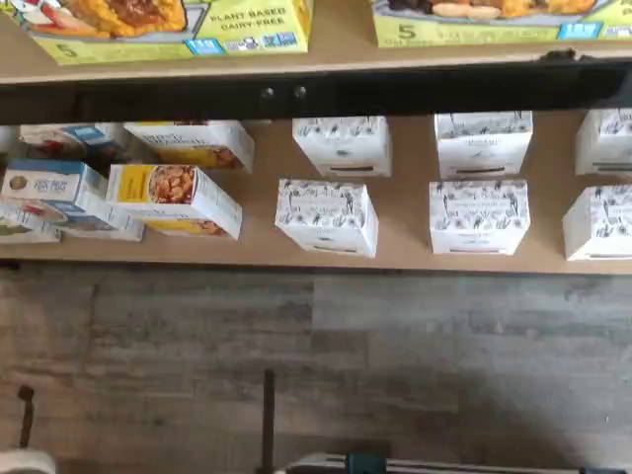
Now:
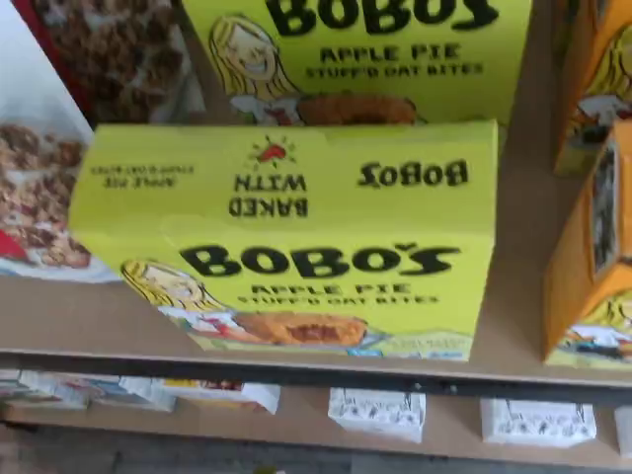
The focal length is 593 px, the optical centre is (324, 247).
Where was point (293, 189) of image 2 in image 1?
out of view
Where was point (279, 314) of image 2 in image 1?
out of view
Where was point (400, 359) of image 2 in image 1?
[244, 56]
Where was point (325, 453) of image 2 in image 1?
[289, 276]
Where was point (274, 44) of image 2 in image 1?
out of view
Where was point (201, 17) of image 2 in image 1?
out of view
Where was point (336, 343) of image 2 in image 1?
[166, 26]
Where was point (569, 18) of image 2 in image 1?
out of view
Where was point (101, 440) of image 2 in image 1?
[80, 274]
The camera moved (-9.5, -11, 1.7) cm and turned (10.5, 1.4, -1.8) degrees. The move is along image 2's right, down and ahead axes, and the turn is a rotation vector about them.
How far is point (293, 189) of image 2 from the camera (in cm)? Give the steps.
In image 1: out of view, so can't triangulate
Depth by eye ≈ 21.2 cm
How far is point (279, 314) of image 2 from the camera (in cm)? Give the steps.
In image 1: out of view, so can't triangulate
Depth by eye ≈ 27.9 cm
